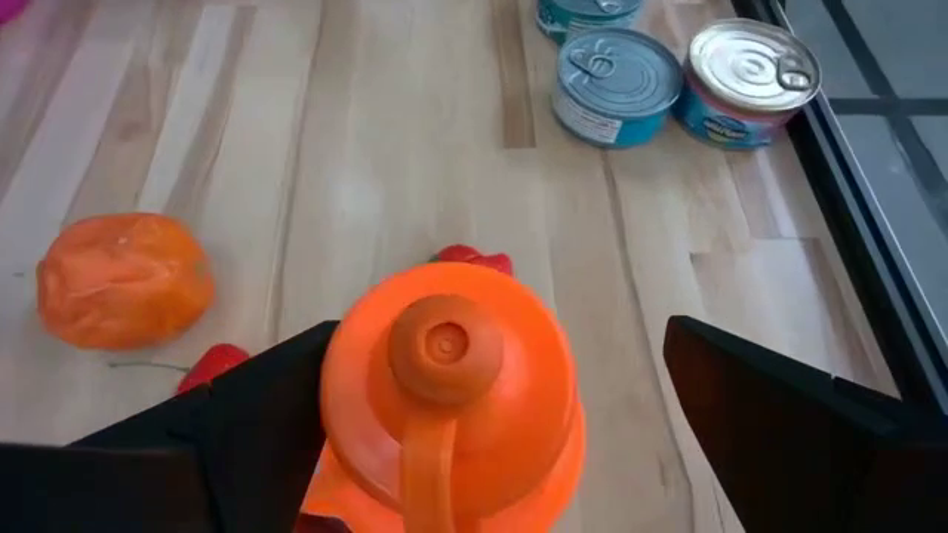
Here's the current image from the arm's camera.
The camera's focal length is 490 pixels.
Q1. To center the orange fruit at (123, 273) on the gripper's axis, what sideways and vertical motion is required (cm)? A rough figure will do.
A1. Left: 18 centimeters, then down: 3 centimeters.

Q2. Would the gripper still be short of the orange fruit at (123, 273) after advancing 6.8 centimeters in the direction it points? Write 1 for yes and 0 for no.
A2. 1

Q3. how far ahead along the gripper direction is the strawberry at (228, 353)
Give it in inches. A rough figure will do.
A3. 4 inches.

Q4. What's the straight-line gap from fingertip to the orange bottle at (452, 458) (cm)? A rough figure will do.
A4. 4 centimeters.

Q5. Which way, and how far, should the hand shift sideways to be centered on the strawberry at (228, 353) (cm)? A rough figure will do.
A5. Left: 13 centimeters.

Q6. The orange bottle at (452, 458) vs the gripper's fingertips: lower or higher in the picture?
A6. Lower.

